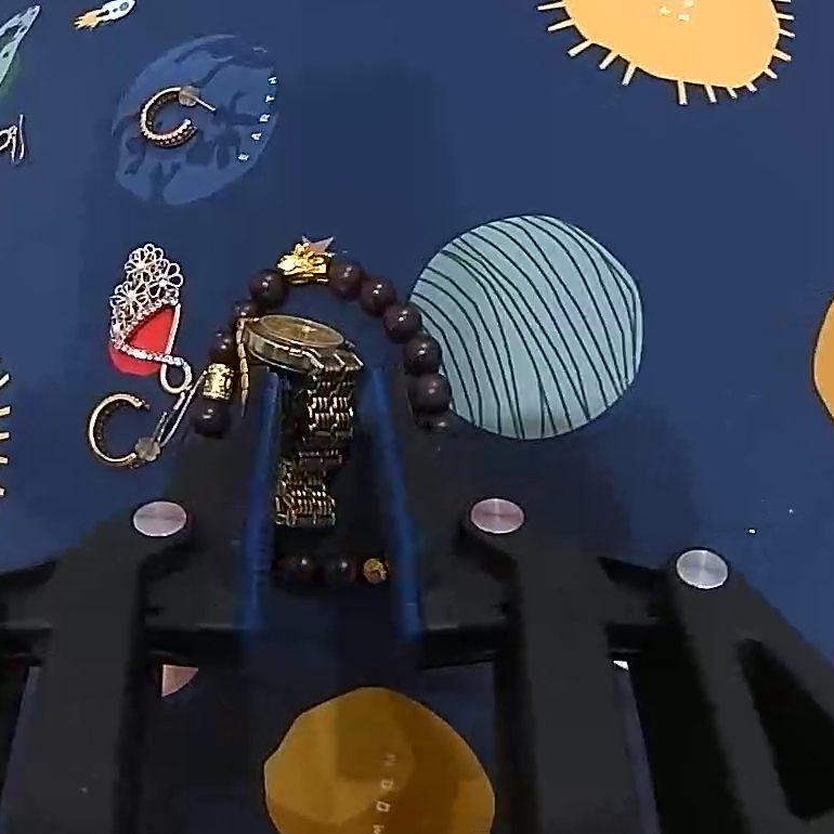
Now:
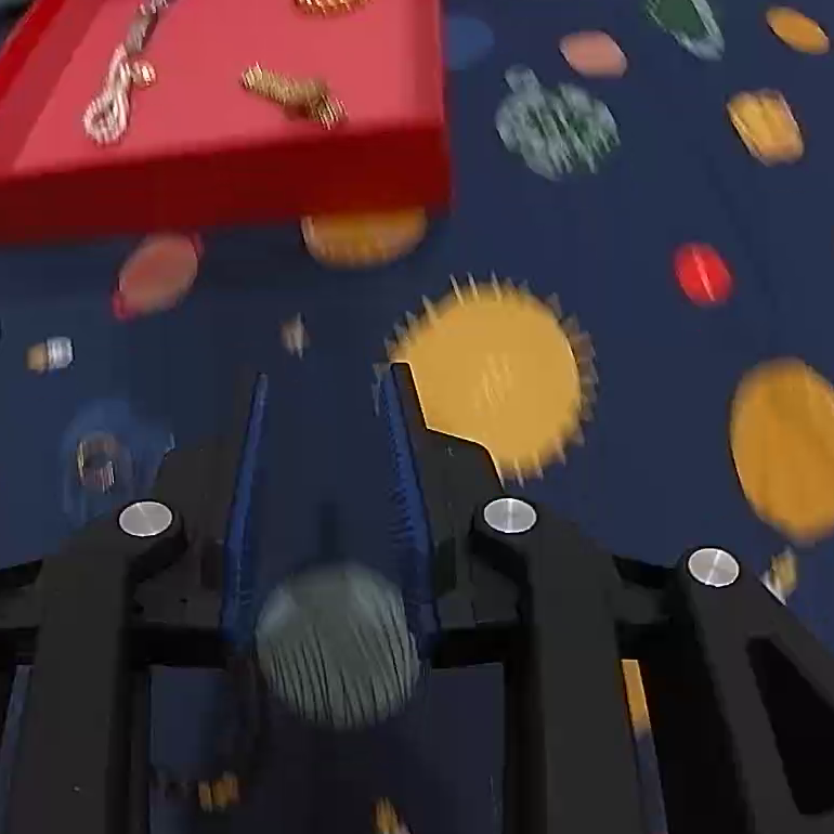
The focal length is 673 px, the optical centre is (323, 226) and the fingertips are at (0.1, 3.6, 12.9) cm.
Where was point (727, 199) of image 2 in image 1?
out of view
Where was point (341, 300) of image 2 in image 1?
out of view
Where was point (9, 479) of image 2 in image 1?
[46, 161]
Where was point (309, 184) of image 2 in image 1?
out of view
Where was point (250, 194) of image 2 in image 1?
out of view
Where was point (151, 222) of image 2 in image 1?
out of view
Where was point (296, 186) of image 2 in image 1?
out of view
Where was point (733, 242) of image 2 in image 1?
out of view
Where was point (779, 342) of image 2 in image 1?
out of view
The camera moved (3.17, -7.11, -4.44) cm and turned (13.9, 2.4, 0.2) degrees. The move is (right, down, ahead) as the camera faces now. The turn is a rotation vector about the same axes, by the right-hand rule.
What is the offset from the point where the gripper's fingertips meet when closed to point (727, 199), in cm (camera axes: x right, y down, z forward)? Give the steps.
Match in image 1: out of view, so can't triangulate
Depth by eye: about 22.7 cm
Right of the camera: about 15.7 cm
Down from the camera: about -1.0 cm
Offset = (right, down, depth) - fingertips = (15.7, -1.0, 22.7) - (0.1, 3.6, 12.9) = (15.6, -4.6, 9.8) cm
Between the fingers? no
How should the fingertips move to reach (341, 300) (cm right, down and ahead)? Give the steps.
Match in image 1: out of view, so can't triangulate
Depth by eye: about 24.2 cm
Right of the camera = (x - centre x) * depth / focal length = (341 - 323) * 24.2 / 673 = 0.6 cm
Down from the camera = (y - centre y) * depth / focal length = (300 - 226) * 24.2 / 673 = 2.7 cm
Offset = (right, down, depth) - fingertips = (0.6, 2.7, 24.2) - (0.1, 3.6, 12.9) = (0.5, -0.9, 11.3) cm
Between the fingers? no
